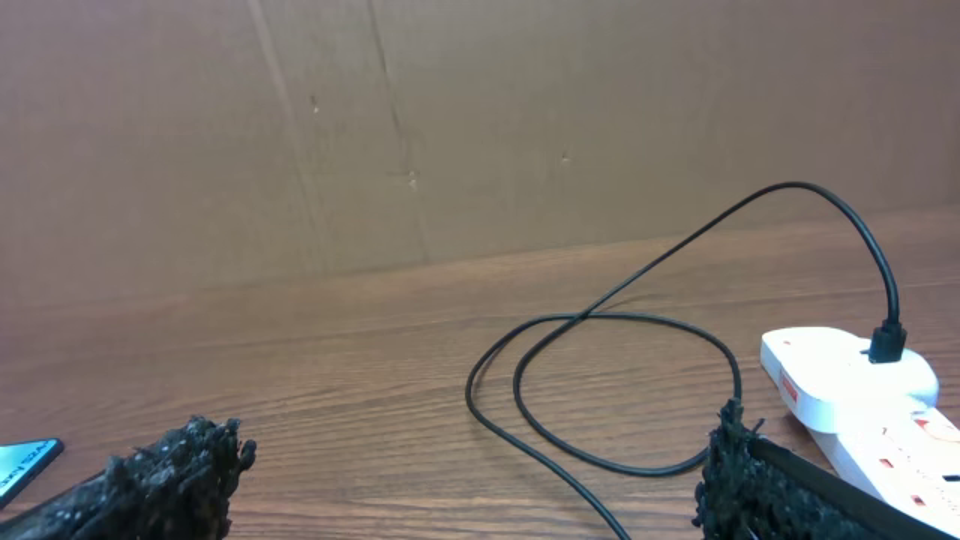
With respect to the gripper tips, the lateral displacement of the plug is 22.8cm to the right.
Moving straight along its axis, the tool tip reaches the level of the white adapter after 14.0cm.
The horizontal offset in the image from the tool tip to the white adapter is 21.1cm to the right.
The plug lies ahead of the gripper tips, along the gripper axis, by 15.6cm.
